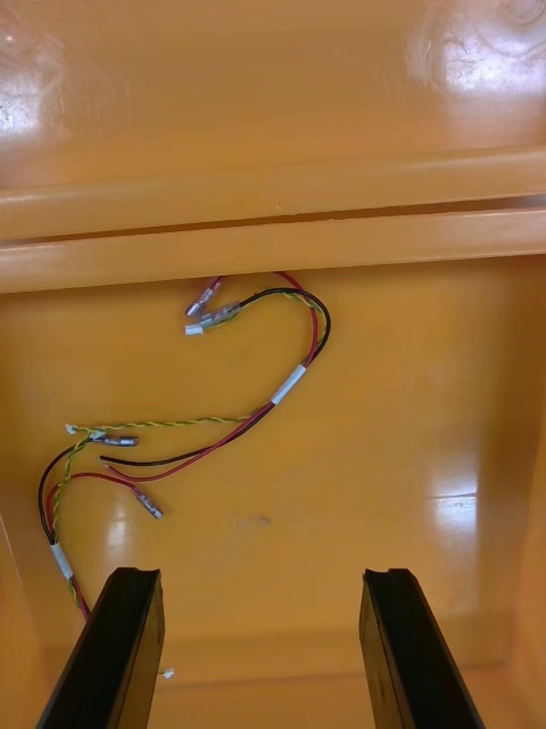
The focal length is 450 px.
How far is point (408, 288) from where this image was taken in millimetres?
215

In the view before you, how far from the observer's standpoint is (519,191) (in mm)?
141

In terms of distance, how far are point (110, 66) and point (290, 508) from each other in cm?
22.7

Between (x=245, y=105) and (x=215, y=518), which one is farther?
(x=215, y=518)

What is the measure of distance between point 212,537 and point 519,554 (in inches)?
7.24

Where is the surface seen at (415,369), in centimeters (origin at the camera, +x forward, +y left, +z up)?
(22.8, -7.7, -0.3)

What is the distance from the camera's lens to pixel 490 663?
29.3 centimetres

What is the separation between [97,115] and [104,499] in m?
0.19

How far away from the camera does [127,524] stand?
25.0cm

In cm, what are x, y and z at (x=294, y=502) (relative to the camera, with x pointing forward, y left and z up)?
(25.0, -1.7, -7.7)

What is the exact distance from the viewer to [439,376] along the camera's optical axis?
22.9 cm

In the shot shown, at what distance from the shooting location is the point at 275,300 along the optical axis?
0.21 meters

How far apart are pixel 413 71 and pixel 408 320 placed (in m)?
0.11

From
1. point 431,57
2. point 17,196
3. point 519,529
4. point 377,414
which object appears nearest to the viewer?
point 17,196

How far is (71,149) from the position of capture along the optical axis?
0.623 ft

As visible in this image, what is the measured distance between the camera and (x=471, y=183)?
0.14 m

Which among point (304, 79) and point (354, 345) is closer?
point (304, 79)

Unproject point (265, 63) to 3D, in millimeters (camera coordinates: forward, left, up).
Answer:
(183, -1, 124)

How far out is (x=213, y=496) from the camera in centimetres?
24.6

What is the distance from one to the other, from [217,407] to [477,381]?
13.4cm

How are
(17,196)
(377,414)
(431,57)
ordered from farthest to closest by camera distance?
(377,414) > (431,57) > (17,196)

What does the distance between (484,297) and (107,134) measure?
0.615 feet
